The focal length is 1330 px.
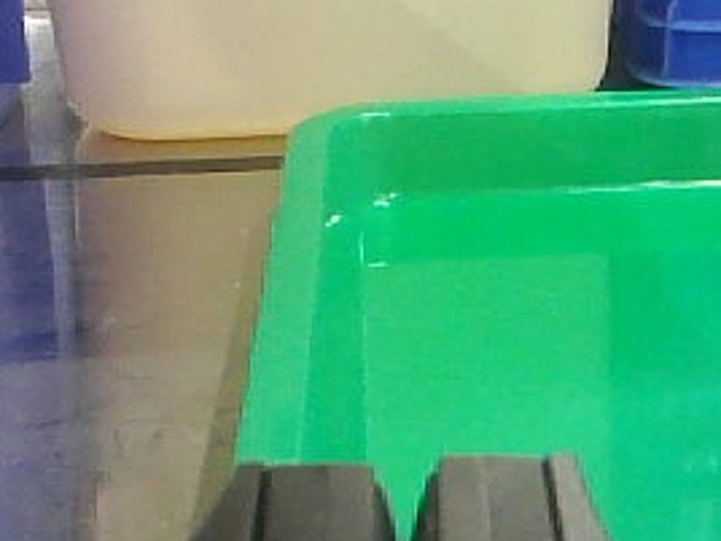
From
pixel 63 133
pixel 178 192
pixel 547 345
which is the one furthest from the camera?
pixel 63 133

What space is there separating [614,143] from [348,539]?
36.4 cm

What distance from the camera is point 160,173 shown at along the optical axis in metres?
0.48

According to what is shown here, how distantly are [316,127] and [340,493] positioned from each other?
33.8 cm

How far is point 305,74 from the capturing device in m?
0.50

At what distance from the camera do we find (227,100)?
0.51 m

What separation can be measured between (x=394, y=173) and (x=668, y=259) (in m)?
0.10

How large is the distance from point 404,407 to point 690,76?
0.27m

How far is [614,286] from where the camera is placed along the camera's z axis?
377 mm

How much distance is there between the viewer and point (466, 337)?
13.95 inches

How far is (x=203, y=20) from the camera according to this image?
490 mm

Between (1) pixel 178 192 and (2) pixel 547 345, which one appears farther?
(1) pixel 178 192

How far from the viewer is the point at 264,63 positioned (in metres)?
0.50

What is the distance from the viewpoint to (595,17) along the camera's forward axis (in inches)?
19.97

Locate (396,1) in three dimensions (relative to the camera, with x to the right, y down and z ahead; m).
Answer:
(0.013, -0.100, 0.489)

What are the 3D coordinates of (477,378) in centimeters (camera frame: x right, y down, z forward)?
(2.9, 2.7, 33.4)

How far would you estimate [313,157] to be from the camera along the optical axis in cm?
40.5

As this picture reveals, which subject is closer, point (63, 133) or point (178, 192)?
point (178, 192)

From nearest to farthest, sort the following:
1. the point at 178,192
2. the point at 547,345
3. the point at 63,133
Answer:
1. the point at 547,345
2. the point at 178,192
3. the point at 63,133

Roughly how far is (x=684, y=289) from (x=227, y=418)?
13.6cm

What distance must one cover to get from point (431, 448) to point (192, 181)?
20.1 centimetres

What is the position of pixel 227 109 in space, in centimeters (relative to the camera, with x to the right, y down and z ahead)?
(-5.1, -6.2, 50.7)
